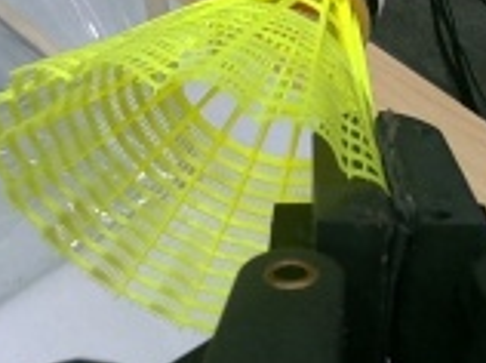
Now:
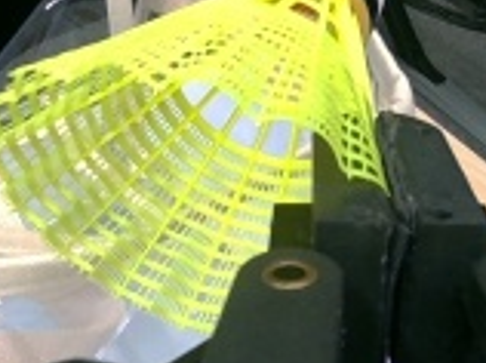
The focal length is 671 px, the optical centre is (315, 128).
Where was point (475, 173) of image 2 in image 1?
hidden
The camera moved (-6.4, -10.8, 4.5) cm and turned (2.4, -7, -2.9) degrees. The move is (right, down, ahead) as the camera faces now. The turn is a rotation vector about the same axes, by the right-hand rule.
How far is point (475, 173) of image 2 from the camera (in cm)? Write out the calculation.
Match in image 1: hidden, so can't triangulate
Depth ≈ 47.7 cm
